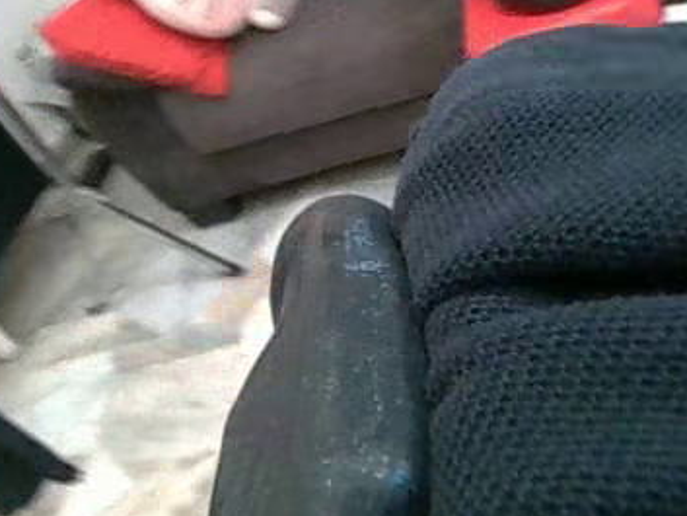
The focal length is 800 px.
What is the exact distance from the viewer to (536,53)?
0.248 ft

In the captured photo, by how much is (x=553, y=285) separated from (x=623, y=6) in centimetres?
104.5

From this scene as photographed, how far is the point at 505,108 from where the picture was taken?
69 millimetres

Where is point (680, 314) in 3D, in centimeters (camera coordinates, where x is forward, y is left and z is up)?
(5.7, -2.4, -0.4)

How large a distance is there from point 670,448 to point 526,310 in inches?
0.55

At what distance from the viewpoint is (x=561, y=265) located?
2.42 inches

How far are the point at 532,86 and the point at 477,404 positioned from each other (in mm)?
29

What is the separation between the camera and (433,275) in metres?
0.07

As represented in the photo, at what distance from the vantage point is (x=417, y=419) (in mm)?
61

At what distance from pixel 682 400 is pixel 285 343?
31mm

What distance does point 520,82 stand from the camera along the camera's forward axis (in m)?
0.07

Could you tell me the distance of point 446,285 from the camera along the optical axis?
0.07 metres

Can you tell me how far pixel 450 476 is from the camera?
59mm

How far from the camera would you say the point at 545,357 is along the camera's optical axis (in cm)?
5.8

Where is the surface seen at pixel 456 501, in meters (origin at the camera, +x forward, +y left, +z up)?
(0.059, -0.008, -0.018)

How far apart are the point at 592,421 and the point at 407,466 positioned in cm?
1.4

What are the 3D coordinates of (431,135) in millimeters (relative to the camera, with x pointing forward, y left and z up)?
(76, -9, 12)
